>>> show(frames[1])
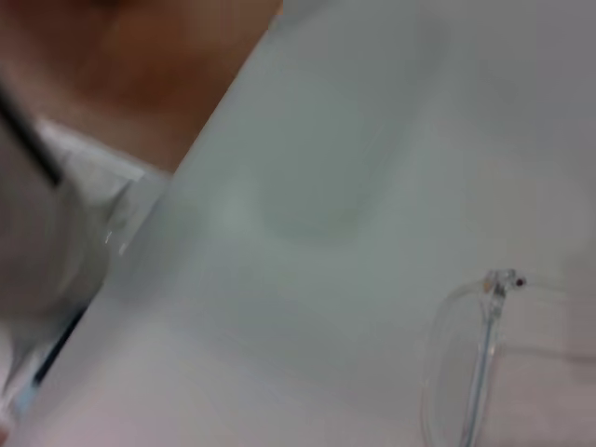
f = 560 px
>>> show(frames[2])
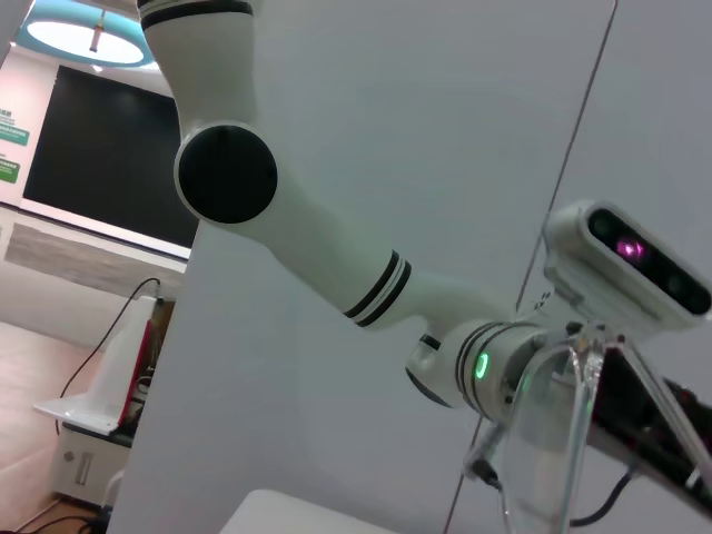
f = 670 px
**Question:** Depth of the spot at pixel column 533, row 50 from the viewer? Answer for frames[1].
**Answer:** 0.365m

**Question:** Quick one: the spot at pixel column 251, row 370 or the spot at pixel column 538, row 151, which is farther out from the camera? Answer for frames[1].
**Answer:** the spot at pixel column 538, row 151

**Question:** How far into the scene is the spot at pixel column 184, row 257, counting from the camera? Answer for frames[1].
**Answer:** 0.303m

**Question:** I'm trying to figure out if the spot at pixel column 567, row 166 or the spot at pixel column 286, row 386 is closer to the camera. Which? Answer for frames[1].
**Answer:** the spot at pixel column 286, row 386

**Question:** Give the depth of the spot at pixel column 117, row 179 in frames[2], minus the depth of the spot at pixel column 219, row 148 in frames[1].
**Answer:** 4.041m

